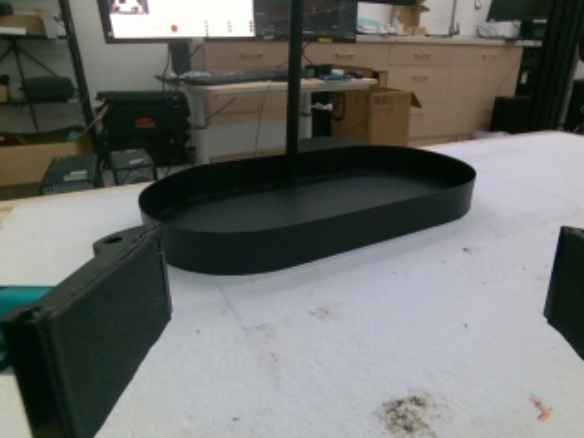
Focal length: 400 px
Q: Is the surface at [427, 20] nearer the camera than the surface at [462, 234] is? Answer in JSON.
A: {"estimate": false}
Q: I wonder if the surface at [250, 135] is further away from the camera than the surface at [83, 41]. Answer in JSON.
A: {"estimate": false}
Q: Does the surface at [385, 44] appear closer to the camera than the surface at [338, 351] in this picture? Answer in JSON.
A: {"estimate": false}
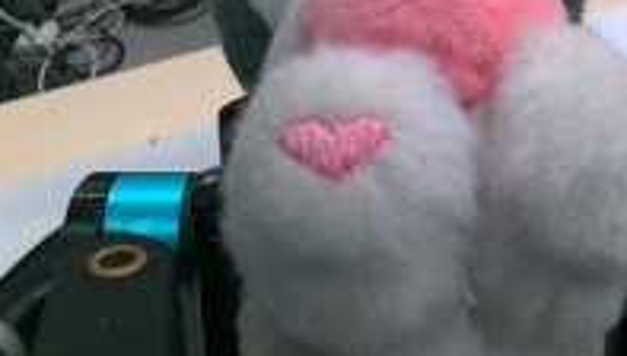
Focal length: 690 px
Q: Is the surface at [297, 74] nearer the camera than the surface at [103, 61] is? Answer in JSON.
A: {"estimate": true}
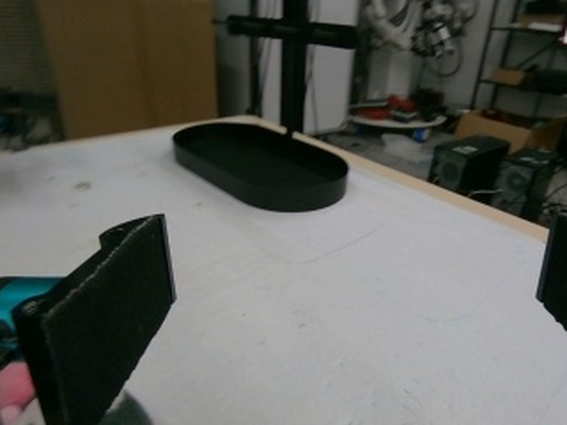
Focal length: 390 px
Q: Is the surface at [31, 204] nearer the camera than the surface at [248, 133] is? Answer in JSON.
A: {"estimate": true}
